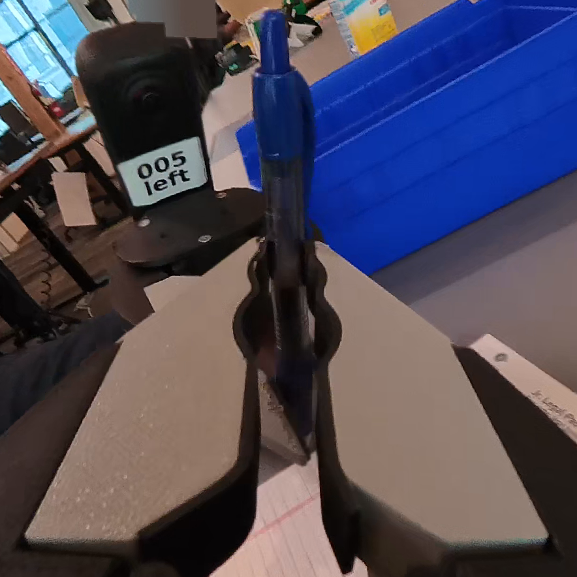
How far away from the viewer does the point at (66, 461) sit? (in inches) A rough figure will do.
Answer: 3
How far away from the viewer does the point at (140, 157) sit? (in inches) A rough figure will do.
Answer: 9
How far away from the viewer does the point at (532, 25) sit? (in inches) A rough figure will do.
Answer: 18
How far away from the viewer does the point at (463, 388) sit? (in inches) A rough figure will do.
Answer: 3
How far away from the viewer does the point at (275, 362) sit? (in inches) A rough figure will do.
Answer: 6
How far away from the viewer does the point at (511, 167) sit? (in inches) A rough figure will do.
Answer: 14
